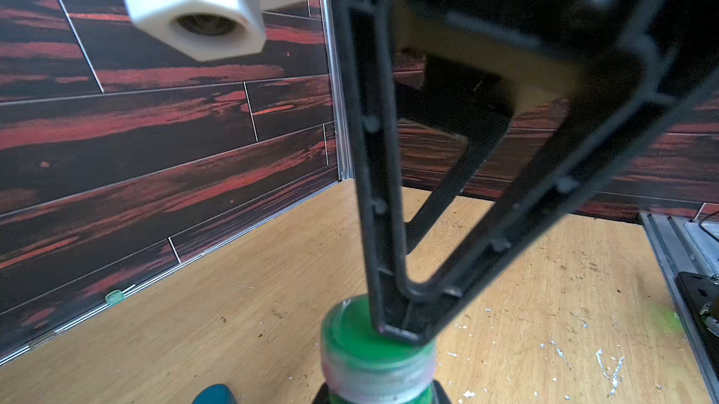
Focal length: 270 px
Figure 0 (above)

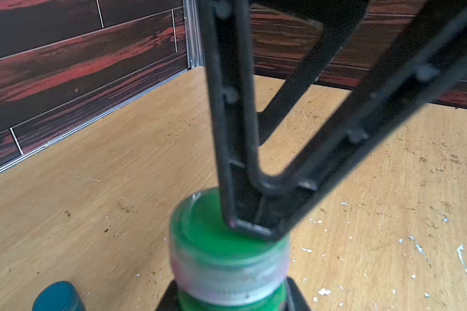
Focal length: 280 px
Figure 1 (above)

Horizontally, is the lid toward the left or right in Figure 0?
Left
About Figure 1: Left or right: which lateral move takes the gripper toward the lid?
Left
